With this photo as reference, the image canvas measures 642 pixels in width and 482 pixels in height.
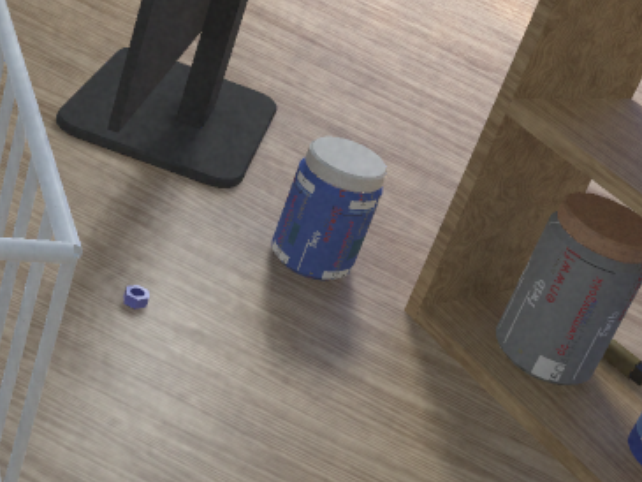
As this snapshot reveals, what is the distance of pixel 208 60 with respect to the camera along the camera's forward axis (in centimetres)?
100.9

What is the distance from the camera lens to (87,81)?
105.4 cm

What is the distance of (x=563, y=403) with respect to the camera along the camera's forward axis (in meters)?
0.835

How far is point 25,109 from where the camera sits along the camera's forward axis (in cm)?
59.4

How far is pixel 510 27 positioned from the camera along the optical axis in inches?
68.31

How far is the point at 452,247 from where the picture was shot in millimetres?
865

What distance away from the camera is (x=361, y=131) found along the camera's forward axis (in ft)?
3.895

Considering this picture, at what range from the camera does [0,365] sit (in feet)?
2.302

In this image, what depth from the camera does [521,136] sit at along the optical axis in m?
0.832
